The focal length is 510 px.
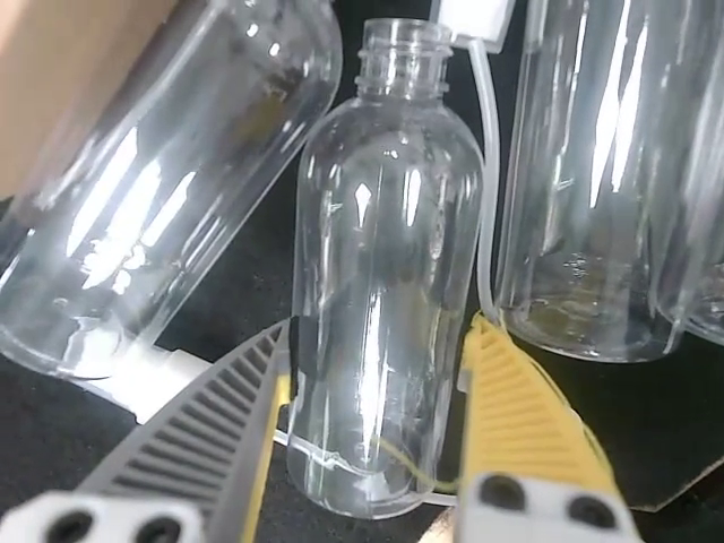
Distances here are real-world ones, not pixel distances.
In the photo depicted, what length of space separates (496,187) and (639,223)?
40 mm

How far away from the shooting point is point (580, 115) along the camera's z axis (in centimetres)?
13.2

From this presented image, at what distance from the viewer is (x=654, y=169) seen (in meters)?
0.135

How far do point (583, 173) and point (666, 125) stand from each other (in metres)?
0.023

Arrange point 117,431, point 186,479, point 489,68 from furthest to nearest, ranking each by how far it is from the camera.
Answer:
point 117,431
point 489,68
point 186,479

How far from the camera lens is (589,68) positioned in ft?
0.420

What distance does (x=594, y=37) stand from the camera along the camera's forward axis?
0.126 metres

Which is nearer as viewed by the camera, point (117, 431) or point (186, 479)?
point (186, 479)

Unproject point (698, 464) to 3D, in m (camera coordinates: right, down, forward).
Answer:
(0.109, 0.062, 0.160)

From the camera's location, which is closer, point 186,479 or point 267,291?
point 186,479

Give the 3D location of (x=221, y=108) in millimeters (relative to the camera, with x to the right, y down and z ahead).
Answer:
(-33, -40, 132)

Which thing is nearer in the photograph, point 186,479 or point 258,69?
point 186,479

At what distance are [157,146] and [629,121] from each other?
0.122 metres

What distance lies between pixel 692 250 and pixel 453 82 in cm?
8.0

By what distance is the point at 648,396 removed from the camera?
0.154 metres

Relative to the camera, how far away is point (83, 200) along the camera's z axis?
14.1 cm

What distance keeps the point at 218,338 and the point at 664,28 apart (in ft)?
0.476

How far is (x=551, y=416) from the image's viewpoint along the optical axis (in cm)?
9.7

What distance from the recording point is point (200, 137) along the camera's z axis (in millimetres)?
135

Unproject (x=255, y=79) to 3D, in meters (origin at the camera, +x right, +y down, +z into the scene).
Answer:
(-0.024, -0.047, 0.131)

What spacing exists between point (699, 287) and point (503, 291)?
53mm

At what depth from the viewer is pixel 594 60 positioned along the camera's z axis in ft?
0.418

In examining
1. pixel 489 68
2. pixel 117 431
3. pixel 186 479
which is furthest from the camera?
pixel 117 431
